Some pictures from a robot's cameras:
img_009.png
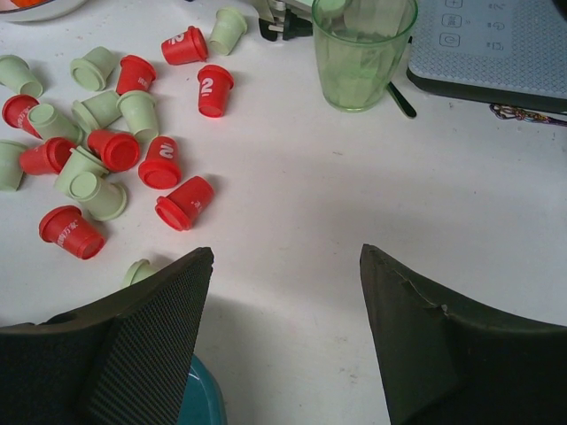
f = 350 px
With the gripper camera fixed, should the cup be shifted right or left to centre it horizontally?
right
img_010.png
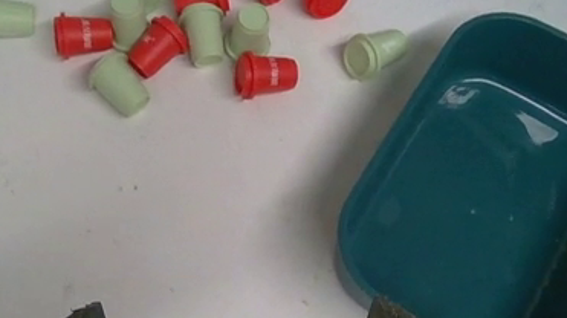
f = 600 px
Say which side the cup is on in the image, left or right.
right
